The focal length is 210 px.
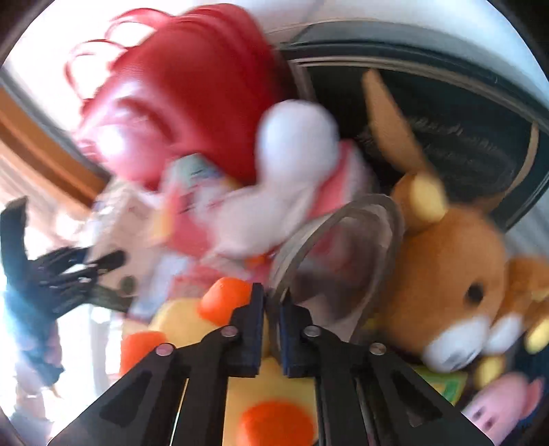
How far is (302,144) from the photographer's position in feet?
0.465

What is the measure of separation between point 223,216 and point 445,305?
162mm

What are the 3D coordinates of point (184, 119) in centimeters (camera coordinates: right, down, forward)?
(-6.6, -8.8, 13.6)

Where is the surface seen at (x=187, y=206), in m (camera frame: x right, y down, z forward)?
(-0.063, -0.021, 0.153)

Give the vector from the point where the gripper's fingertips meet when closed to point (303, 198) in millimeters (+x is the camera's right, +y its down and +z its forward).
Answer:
(23, -62, 22)

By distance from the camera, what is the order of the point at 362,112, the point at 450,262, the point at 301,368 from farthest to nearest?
the point at 362,112, the point at 450,262, the point at 301,368

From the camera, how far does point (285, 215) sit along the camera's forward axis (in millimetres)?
152

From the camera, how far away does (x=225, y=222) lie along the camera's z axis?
0.502ft

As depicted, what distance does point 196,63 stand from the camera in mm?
107

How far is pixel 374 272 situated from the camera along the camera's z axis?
5.24 inches

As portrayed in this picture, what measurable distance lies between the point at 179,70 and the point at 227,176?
10.1 cm

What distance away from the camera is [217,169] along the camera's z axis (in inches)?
6.74

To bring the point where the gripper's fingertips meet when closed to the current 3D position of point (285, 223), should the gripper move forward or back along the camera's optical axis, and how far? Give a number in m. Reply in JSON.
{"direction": "forward", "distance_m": 0.022}

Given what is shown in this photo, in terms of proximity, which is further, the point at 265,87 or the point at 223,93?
the point at 265,87

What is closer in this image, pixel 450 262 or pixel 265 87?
pixel 450 262

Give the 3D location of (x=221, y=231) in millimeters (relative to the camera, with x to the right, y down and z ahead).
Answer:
(-36, -1, 154)

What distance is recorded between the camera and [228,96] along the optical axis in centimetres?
13.7

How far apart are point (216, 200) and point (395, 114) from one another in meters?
0.154

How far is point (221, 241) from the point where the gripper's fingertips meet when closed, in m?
0.054

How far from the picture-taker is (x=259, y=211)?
0.498 feet

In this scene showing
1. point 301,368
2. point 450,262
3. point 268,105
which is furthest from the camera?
point 268,105

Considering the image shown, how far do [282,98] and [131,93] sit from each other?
5.47 inches

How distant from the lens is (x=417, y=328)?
101 millimetres

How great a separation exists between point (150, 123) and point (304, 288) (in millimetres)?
185

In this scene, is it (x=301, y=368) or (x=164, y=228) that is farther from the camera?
(x=164, y=228)

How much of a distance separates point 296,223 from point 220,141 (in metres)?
0.092

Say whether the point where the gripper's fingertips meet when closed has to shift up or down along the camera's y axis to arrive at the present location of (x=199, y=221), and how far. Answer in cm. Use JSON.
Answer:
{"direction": "up", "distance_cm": 4.6}
